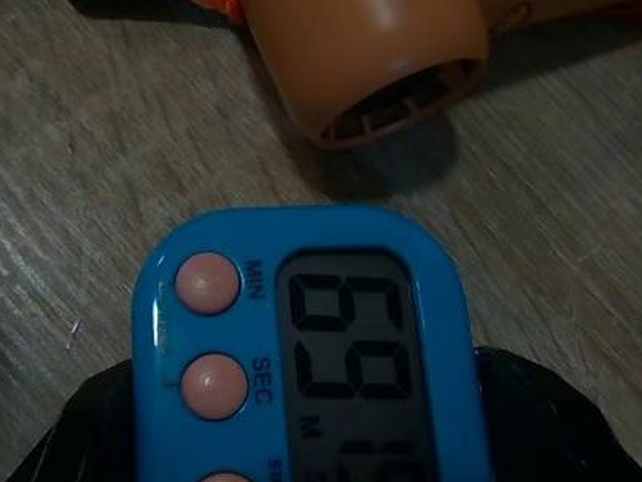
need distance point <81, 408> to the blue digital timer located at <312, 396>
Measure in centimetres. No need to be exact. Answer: Taking depth into account, point <81, 408> and the blue digital timer located at <312, 396> are 3 cm apart.
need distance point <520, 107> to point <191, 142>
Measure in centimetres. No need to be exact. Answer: Taking depth into account, point <520, 107> and point <191, 142> are 8 cm apart.
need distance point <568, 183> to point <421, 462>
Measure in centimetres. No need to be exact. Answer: Taking depth into account, point <568, 183> and point <421, 462> are 9 cm apart.
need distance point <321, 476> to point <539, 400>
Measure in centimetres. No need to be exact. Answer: Taking depth into account, point <321, 476> and point <539, 400> are 3 cm apart.
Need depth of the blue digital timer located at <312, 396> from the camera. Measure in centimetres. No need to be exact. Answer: The range from the camera to the blue digital timer located at <312, 396> is 9 cm.
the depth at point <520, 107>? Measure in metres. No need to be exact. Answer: The range from the camera to point <520, 107> is 0.16 m.
